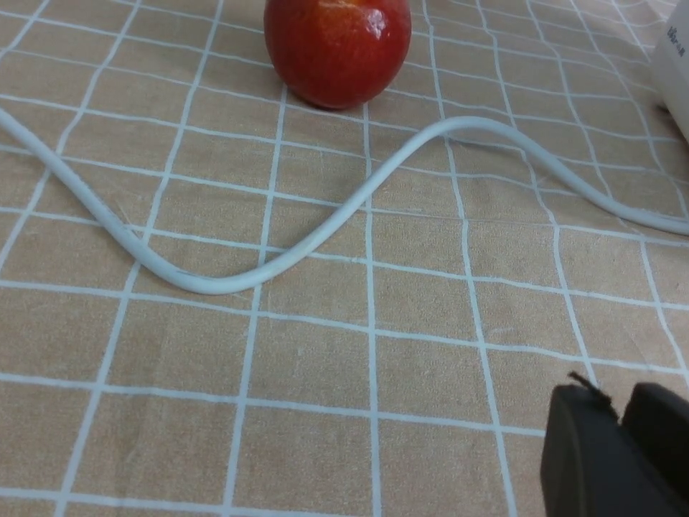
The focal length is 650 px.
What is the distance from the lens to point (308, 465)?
0.721ft

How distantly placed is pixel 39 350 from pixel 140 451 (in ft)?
0.17

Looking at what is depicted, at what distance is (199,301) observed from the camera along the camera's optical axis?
25.7cm

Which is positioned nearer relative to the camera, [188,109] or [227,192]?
[227,192]

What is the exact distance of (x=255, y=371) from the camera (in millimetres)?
241

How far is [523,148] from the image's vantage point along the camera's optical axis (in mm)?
359

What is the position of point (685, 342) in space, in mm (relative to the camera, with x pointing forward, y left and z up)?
(304, -162, -40)

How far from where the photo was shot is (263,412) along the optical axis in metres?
0.23

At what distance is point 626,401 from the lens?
0.11 metres

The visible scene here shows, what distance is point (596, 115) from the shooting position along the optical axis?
0.44 meters

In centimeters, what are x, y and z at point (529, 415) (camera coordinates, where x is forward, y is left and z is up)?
(25.4, -7.3, -6.2)

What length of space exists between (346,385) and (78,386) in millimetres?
94

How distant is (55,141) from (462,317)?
0.20m

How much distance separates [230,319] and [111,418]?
0.06 m

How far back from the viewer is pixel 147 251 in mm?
263

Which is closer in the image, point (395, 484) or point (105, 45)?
point (395, 484)

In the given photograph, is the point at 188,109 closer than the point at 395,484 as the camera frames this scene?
No
